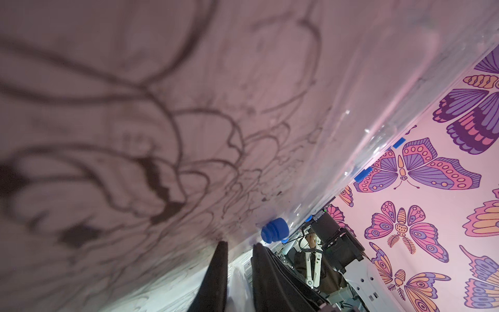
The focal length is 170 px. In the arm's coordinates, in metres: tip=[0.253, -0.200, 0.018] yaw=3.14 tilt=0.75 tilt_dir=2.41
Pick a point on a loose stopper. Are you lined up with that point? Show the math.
Loose stopper: at (274, 231)
Where the gripper would land if it went straight down: (232, 236)
Gap right in the picture ~ 0.032 m
Gap up in the picture ~ -0.039 m (measured parallel to the ground, though from here the point appears above the landing spot)
Picture right, in the arm's axes = (cos(yaw), sin(yaw)) = (cos(3.14), sin(3.14)) = (-1.000, 0.002)
Picture up, in the arm's axes = (-sin(yaw), cos(yaw)) = (-0.002, -1.000)
Move = gap right * picture right + gap up * picture up = 0.032 * (-1.000, 0.002) + (-0.039) * (-0.002, -1.000) = (-0.032, 0.039) m
Target = tip + move = (0.253, -0.200) + (-0.032, 0.039) = (0.221, -0.161) m
Length of the move = sqrt((-0.032)**2 + 0.039**2) = 0.050 m
Lined up (within 0.02 m)? 0.050 >= 0.02, so no
